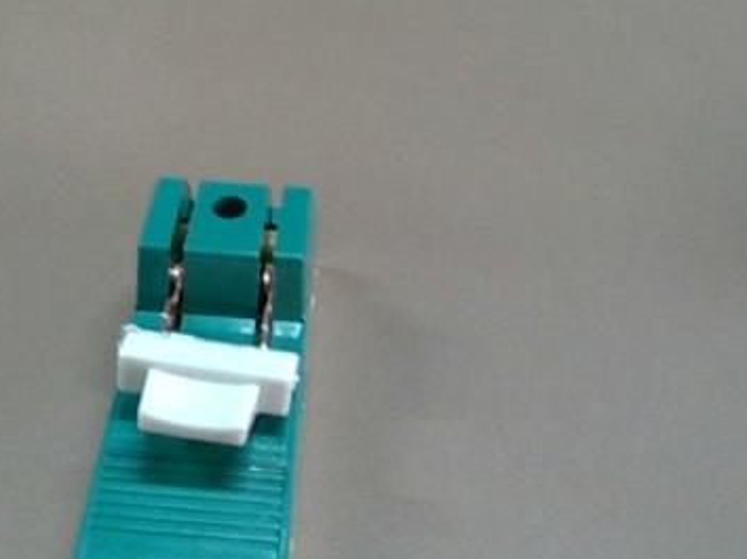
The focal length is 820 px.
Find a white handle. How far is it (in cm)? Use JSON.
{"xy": [209, 387], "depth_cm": 17.0}
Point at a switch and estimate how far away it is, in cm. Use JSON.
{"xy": [201, 465], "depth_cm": 17.4}
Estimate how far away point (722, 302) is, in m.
0.253
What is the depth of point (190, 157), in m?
0.291
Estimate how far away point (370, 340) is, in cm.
23.9
